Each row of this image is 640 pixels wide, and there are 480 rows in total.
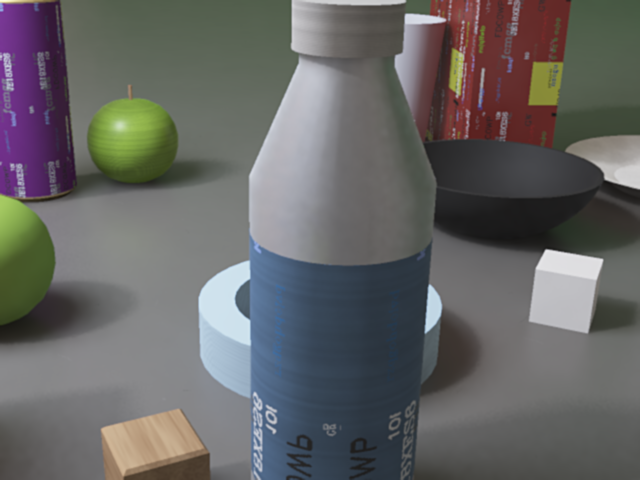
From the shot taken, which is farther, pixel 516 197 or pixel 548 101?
pixel 548 101

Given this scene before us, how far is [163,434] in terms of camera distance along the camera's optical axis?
261mm

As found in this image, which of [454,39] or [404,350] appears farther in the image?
[454,39]

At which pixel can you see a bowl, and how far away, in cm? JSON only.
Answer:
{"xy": [507, 178], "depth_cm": 57.2}

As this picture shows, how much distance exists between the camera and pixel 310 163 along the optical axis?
0.212m

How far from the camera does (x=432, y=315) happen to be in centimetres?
35.2

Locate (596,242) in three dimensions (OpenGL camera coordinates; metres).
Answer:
(0.170, -0.002, -0.506)

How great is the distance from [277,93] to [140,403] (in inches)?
24.96

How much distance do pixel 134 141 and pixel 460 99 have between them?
0.804 feet

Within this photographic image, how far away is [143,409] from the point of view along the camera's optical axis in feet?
1.057

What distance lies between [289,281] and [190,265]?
244mm

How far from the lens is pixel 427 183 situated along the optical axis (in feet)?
0.731

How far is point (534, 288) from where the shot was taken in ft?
1.298

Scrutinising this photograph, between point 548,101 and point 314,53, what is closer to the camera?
point 314,53

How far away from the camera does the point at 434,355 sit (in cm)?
35.3

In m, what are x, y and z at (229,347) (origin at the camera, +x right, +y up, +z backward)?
(-0.036, -0.043, -0.331)

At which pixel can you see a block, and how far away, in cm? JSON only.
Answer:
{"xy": [565, 290], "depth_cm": 39.0}

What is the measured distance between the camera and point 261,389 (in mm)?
243

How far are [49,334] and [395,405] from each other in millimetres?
202
